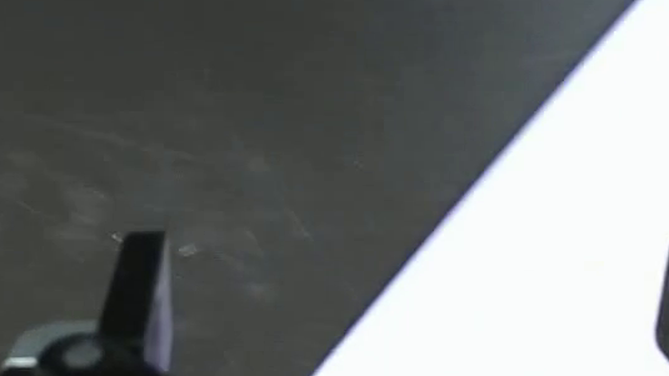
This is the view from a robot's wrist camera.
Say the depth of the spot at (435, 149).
337mm
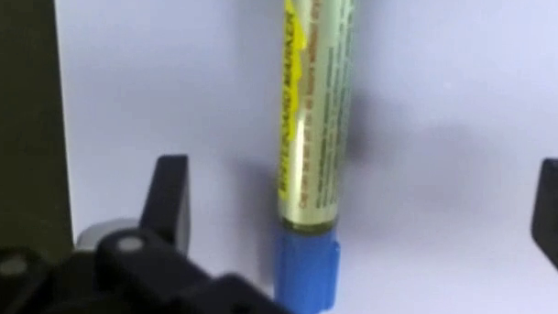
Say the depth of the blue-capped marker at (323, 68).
172mm
